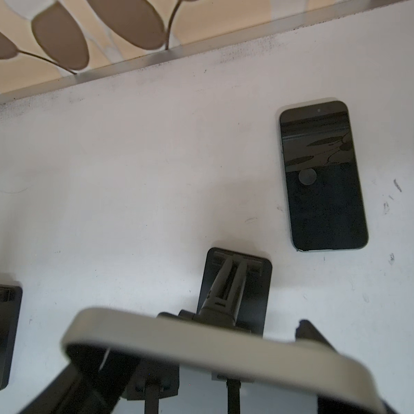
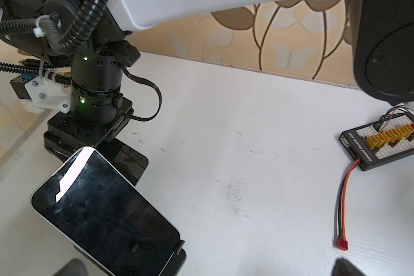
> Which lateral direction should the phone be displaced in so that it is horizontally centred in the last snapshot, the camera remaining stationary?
Right.
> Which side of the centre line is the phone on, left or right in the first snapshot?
Right.
